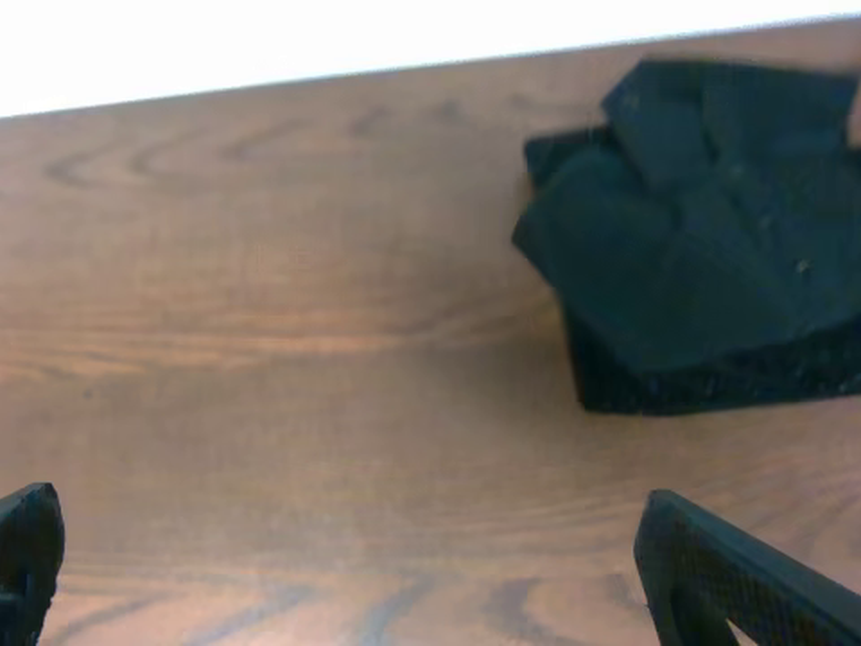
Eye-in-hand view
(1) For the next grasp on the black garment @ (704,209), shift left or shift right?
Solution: The answer is right.
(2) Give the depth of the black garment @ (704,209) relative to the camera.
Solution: Roughly 37.5 cm.
